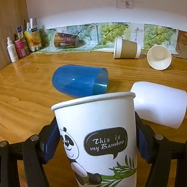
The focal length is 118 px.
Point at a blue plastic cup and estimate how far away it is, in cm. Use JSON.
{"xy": [78, 82], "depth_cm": 20.0}
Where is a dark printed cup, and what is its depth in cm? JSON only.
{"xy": [66, 40], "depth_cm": 48.0}
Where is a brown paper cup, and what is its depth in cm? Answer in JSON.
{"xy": [126, 49], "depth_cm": 34.1}
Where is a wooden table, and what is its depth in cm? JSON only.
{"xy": [19, 101], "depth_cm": 23.9}
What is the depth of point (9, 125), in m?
0.178
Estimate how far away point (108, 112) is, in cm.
6.7
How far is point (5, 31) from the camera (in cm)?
41.3
